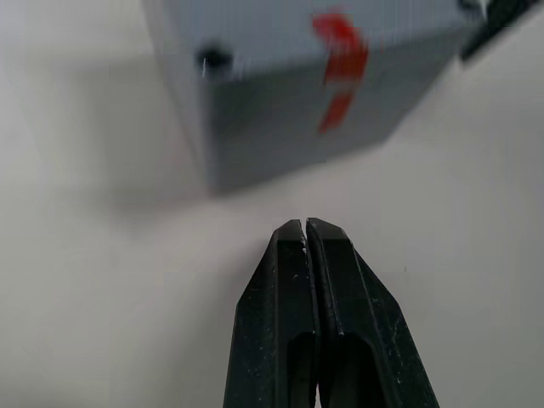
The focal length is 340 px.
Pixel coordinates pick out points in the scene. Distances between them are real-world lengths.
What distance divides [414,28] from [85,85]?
0.365ft

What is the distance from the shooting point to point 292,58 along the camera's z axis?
0.070 m

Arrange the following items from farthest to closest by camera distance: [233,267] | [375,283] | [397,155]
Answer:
1. [397,155]
2. [233,267]
3. [375,283]

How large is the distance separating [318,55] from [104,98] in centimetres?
8.7

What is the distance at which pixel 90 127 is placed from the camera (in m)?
0.115

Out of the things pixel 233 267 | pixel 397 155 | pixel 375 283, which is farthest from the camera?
pixel 397 155

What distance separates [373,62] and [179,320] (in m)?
0.083

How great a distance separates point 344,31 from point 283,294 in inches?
2.28

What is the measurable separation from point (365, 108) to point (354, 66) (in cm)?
2.2

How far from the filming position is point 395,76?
0.292 ft

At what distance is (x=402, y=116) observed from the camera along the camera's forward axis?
0.371 feet

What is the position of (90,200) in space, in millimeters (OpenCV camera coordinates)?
(-57, -1, 105)

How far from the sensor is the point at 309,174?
0.119m

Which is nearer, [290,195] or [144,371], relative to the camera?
[144,371]

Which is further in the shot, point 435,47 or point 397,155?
point 397,155

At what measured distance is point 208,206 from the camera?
0.110 meters

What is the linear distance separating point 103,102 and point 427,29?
10.6 cm

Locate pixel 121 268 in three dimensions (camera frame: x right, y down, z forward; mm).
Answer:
(-44, 19, 98)

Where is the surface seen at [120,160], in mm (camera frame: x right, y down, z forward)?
(-51, -14, 112)

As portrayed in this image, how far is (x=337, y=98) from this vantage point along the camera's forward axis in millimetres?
87

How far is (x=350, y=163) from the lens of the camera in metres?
0.124

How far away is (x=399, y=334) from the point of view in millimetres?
58

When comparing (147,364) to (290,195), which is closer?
(147,364)
